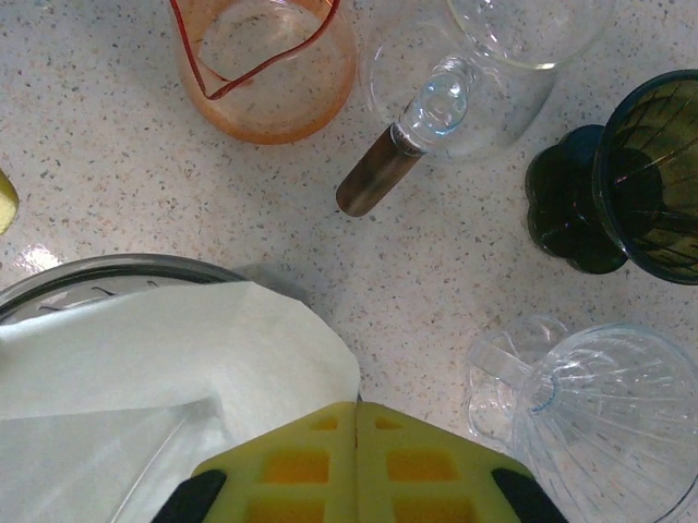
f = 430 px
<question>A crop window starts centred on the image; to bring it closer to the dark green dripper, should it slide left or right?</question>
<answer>right</answer>
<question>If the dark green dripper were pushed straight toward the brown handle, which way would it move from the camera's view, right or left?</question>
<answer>left</answer>
